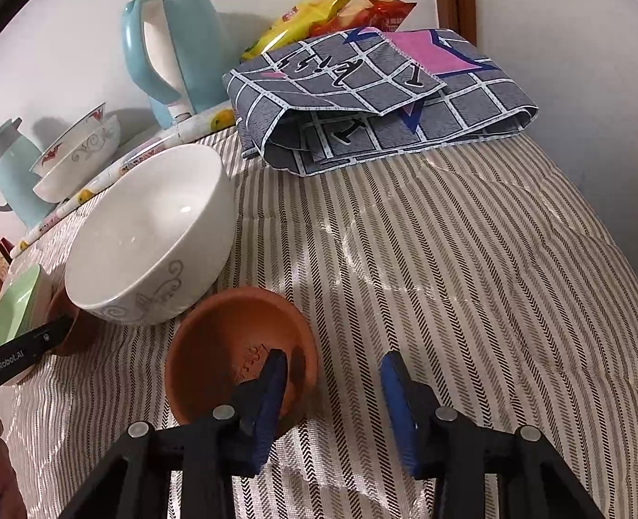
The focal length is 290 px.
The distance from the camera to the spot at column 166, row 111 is 31.6 centimeters.
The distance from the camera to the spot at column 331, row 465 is 10.1 centimeters.
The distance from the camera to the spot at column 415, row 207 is 17.7 centimeters.
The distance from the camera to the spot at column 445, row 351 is 12.1 centimeters.
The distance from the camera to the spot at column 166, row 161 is 17.9 centimeters.
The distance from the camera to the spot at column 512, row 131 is 20.3 centimeters.
